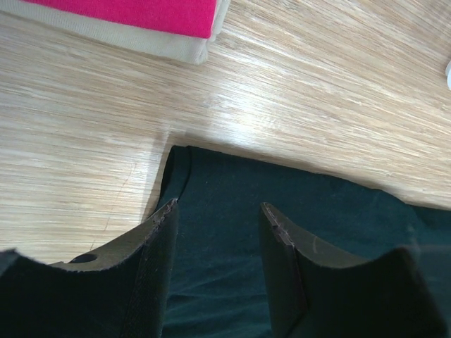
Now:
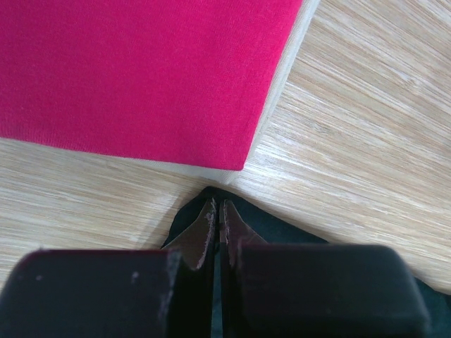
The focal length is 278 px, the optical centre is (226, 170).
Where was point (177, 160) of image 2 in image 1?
[139, 20]
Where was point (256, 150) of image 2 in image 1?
[225, 31]
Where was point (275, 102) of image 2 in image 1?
out of view
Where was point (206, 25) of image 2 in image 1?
out of view
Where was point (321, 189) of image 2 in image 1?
[295, 78]
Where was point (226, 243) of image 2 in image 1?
on the gripper
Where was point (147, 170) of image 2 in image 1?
[113, 58]
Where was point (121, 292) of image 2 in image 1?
on the gripper
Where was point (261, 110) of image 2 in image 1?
out of view
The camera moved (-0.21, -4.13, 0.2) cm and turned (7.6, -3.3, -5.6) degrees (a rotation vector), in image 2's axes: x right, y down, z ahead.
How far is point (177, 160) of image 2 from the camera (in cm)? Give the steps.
In image 1: (139, 20)
Lens distortion: small
Without the rotation = (139, 20) rotated by (-7.6, 3.3, 5.6) degrees = (173, 60)
Disparity in y = 60 - 160 = -100 px
Pixels from centre = 60 - 170 = -110 px
Depth = (focal length × move down - pixels from centre × move ahead) / disparity = (278 × (-4.13) - (-110) × 0.2) / (-100) = (-1148.14 - (-22)) / (-100) = -1126.14 / (-100) = 11.3 cm
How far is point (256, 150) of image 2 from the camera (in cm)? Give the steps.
In image 1: (225, 31)
Lens distortion: small
Without the rotation = (225, 31) rotated by (-7.6, 3.3, 5.6) degrees = (252, 75)
Disparity in y = 75 - 150 = -75 px
Pixels from centre = 75 - 170 = -95 px
Depth = (focal length × move down - pixels from centre × move ahead) / disparity = (278 × (-4.13) - (-95) × 0.2) / (-75) = (-1148.14 - (-19)) / (-75) = -1129.14 / (-75) = 15.1 cm
